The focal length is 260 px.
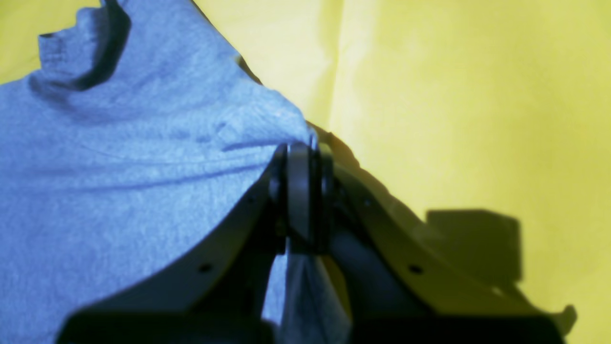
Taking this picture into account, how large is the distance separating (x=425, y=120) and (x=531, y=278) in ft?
0.30

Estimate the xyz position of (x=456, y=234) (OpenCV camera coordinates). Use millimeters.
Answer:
(75, 31, 130)

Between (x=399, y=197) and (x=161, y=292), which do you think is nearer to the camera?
(x=161, y=292)

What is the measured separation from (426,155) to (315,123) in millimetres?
63

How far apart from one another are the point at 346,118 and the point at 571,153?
113 mm

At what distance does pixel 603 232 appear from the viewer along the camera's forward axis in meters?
0.12

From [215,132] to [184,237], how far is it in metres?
0.06

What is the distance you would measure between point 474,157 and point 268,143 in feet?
0.35

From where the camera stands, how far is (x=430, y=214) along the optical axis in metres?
0.13

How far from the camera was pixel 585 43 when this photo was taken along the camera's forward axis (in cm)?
13.5

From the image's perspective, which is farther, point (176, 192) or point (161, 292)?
point (176, 192)

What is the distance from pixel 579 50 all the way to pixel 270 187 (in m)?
0.18

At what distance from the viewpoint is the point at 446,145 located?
5.45 inches

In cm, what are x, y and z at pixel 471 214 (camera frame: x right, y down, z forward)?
(8.3, 2.1, 13.1)

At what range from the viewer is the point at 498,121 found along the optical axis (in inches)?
5.37

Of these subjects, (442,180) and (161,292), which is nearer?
(161,292)

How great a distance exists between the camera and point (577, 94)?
132 mm

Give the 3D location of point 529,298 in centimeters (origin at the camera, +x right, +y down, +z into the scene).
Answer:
(10.4, 5.9, 12.1)

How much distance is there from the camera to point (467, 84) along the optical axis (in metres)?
0.14

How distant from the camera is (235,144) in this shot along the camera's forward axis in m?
0.14

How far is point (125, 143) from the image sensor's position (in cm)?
16.0
